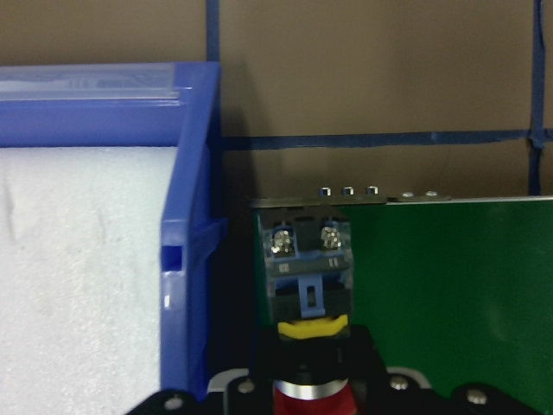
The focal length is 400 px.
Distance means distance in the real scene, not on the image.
Say how far the spot at pixel x=161, y=137 is from the spot at pixel x=136, y=103. -> Around 3.4 cm.
distance camera the spot at pixel x=18, y=31 -> Depth: 30.0 cm.
What depth does the camera see the spot at pixel x=161, y=137 at? -> Around 26.7 cm.
Distance from camera: which is greater, the spot at pixel x=136, y=103 or the spot at pixel x=335, y=141? -> My answer is the spot at pixel x=335, y=141.
Would you say the spot at pixel x=537, y=213 or the spot at pixel x=72, y=381 is farther from the camera? -> The spot at pixel x=72, y=381, by depth.
